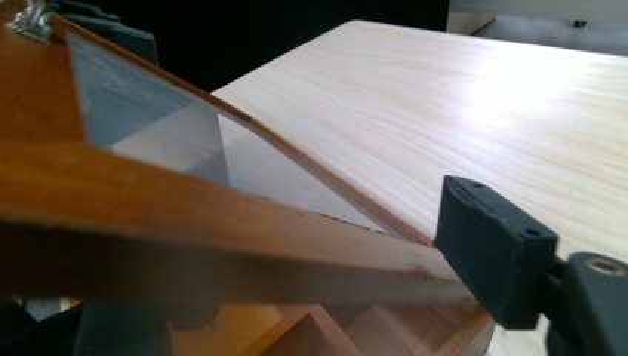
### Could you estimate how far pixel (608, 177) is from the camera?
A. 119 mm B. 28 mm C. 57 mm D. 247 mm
D

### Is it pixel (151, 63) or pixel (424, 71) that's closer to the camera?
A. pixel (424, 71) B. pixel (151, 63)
B

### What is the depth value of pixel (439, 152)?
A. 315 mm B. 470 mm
A

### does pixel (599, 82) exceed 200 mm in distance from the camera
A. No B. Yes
B

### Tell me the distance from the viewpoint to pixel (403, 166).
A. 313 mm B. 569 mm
A

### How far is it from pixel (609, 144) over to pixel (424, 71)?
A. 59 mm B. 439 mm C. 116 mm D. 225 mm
D

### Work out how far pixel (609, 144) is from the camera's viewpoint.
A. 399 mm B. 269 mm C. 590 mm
B

